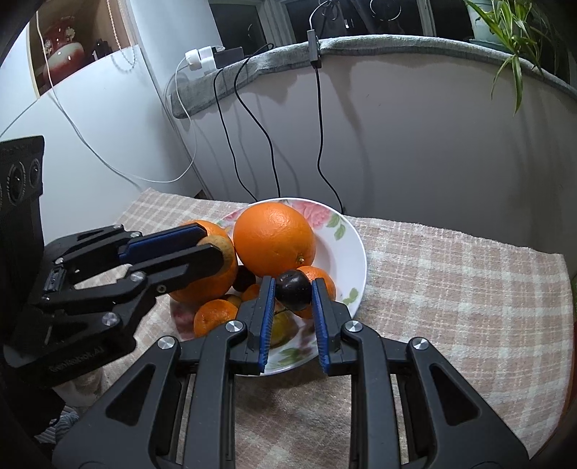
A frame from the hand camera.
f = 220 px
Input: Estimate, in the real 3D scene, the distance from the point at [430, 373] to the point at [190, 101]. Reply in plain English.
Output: Around 58.5 centimetres.
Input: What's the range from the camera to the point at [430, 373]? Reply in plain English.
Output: The depth is 4.8 centimetres.
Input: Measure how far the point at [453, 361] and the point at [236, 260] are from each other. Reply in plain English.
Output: Close to 19.3 centimetres.
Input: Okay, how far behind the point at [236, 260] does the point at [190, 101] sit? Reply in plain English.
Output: About 25.1 centimetres further away.
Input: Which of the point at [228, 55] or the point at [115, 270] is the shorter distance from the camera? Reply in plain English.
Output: The point at [115, 270], it seems.
